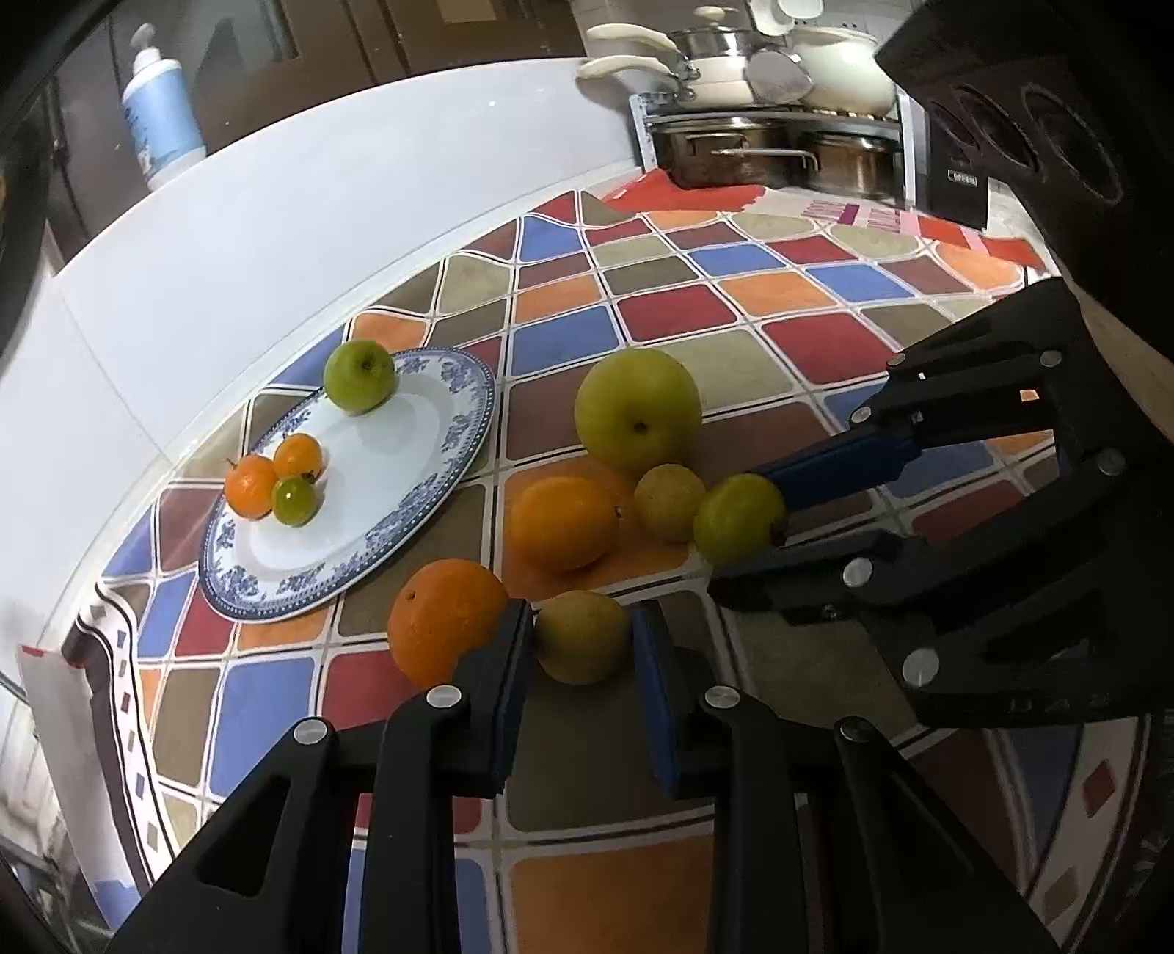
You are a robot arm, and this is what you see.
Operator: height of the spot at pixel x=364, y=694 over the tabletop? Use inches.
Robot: Approx. 0.0 inches
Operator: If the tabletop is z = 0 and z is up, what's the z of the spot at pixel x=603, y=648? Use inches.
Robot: Approx. 0.8 inches
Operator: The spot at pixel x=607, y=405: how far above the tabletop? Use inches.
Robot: Approx. 1.5 inches
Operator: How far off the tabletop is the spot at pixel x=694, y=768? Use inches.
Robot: Approx. 1.9 inches
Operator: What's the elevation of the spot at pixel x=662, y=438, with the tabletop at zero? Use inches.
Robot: Approx. 1.0 inches
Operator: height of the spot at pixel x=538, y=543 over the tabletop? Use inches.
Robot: Approx. 0.8 inches
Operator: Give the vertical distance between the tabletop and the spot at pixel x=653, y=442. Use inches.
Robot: Approx. 1.0 inches
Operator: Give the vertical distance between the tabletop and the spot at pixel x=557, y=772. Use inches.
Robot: Approx. 0.0 inches
